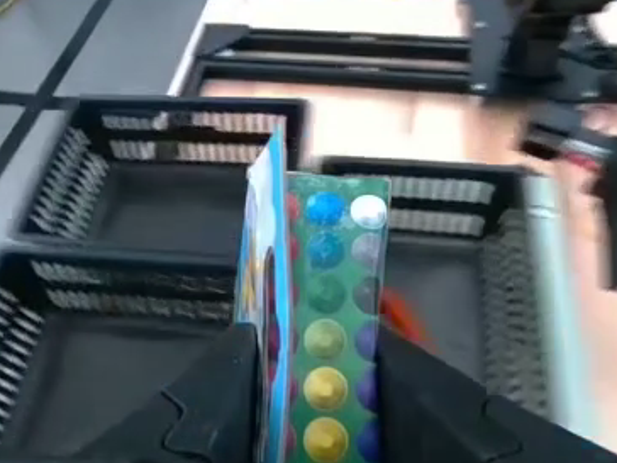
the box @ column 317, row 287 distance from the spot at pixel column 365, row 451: 2.8 centimetres
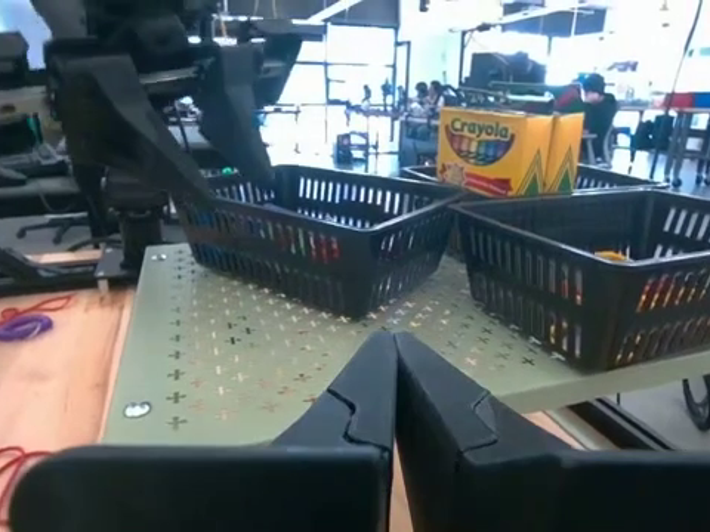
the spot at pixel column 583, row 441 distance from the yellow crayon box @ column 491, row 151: 24.6 centimetres
